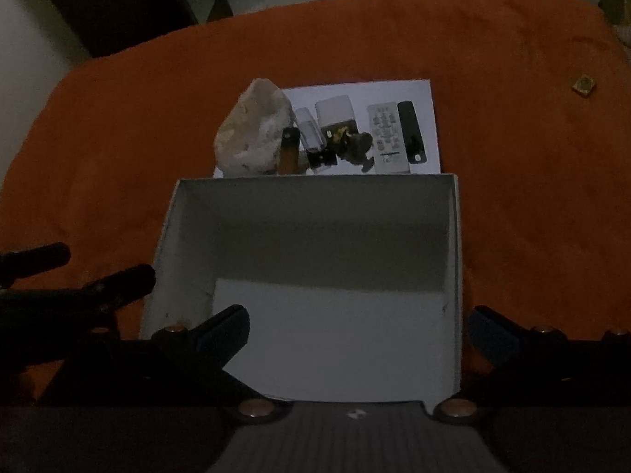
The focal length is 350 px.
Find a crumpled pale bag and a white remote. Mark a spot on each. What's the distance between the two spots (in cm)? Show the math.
Crumpled pale bag: at (250, 130), depth ~ 52.4 cm
White remote: at (385, 137), depth ~ 53.9 cm
Difference across the image ~ 21.7 cm
Depth difference = 53.9 - 52.4 = 1.5 cm
Total distance = sqrt(difference across the image**2 + depth difference**2) = sqrt(21.7**2 + 1.5**2) = 21.8 cm
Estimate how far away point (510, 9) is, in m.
0.704
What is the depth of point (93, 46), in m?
1.165
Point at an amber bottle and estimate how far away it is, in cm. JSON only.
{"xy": [288, 153], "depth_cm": 49.7}
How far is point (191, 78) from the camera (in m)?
0.774
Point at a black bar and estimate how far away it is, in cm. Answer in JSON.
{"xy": [409, 130], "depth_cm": 54.0}
